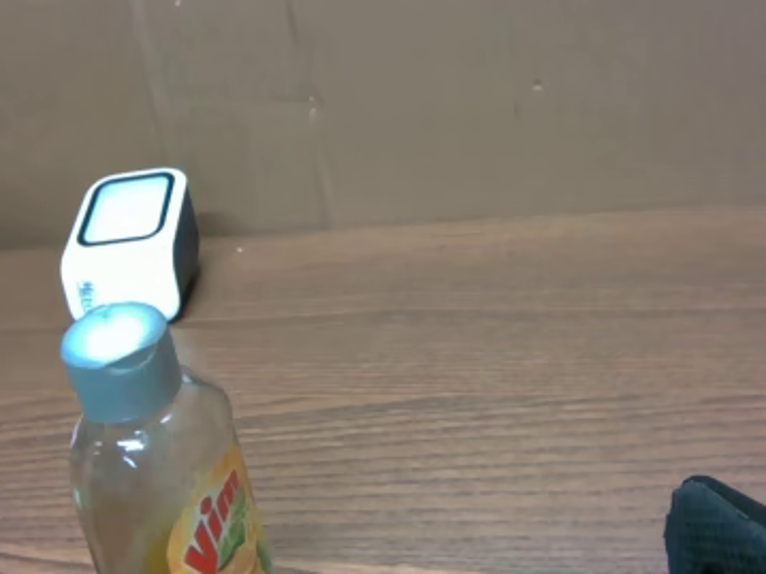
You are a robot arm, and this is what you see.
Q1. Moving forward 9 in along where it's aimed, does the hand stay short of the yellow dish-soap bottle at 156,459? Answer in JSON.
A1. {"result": false}

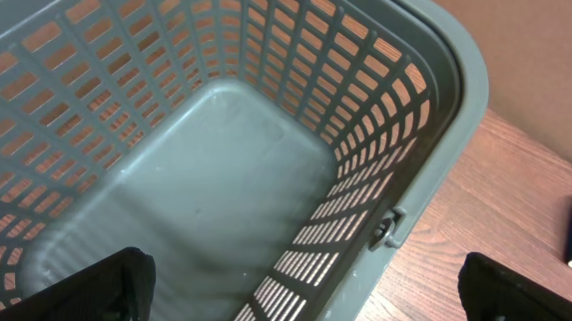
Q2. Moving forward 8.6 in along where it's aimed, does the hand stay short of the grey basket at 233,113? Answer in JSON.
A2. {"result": true}

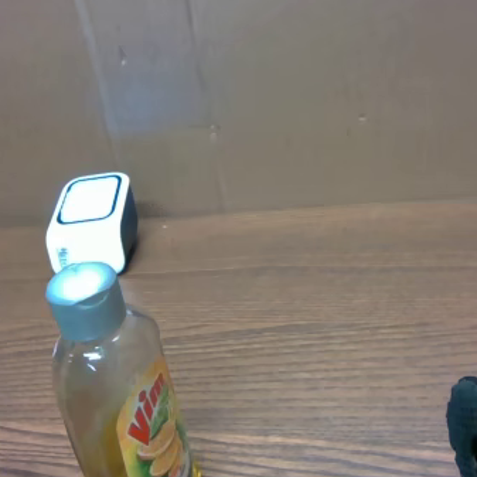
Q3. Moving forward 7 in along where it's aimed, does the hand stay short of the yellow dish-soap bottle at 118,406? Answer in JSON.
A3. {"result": false}

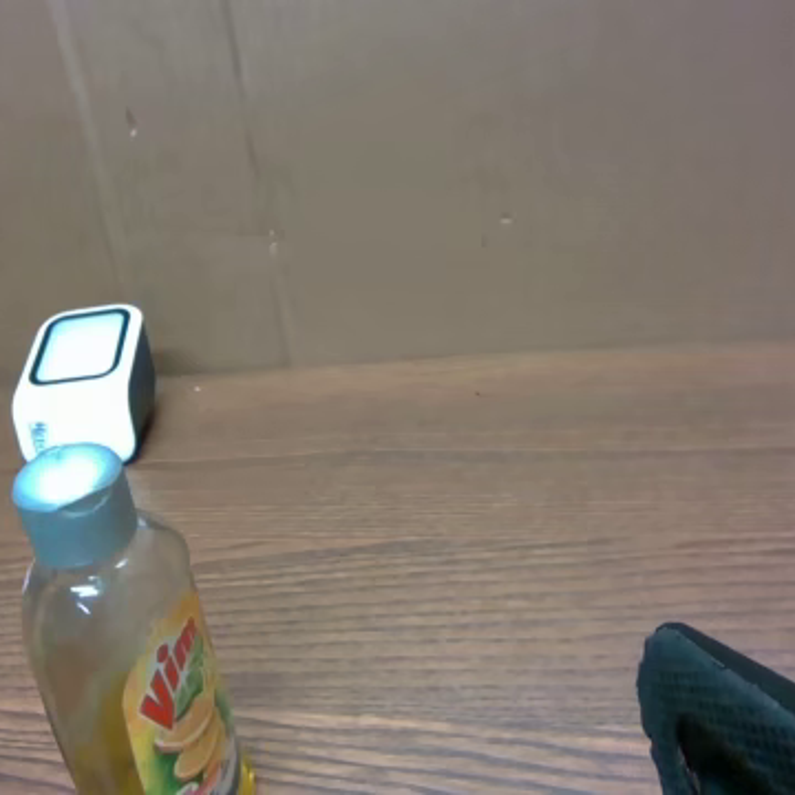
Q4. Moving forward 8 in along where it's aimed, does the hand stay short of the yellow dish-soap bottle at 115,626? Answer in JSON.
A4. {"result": false}

